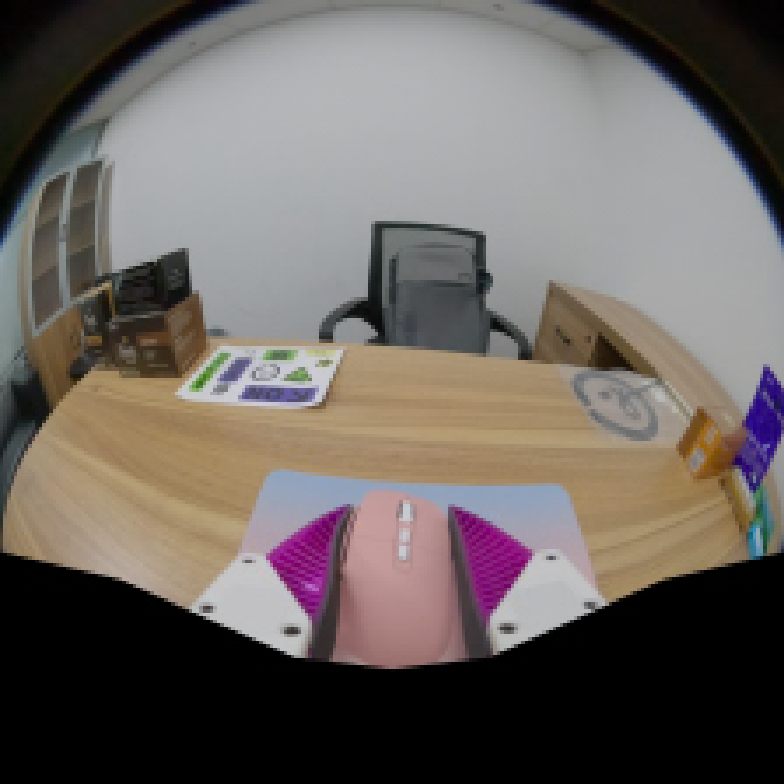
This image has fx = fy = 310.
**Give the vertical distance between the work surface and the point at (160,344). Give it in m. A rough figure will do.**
0.05

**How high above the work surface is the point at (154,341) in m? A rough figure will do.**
0.06

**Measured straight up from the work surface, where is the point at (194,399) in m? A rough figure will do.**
0.00

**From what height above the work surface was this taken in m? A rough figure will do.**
0.20

